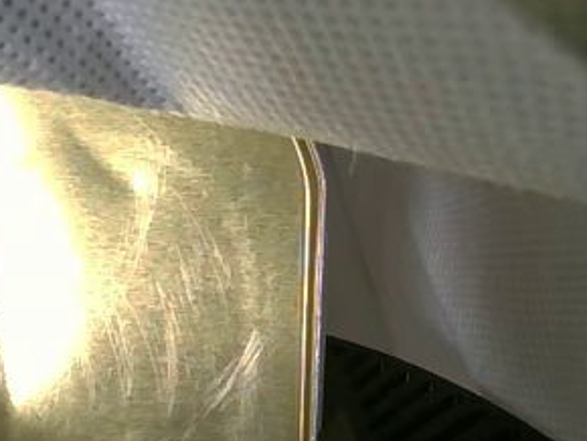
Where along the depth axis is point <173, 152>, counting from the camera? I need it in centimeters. That's 9.5 centimeters.
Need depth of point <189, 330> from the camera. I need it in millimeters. It's roughly 95 millimeters from the lens.
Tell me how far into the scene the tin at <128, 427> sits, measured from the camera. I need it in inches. Roughly 3.7 inches.
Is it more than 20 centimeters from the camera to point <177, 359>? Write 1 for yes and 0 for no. 0
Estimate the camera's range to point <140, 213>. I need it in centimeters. 9.4 centimeters.
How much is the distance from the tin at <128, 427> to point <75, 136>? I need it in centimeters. The distance is about 3.6 centimeters.
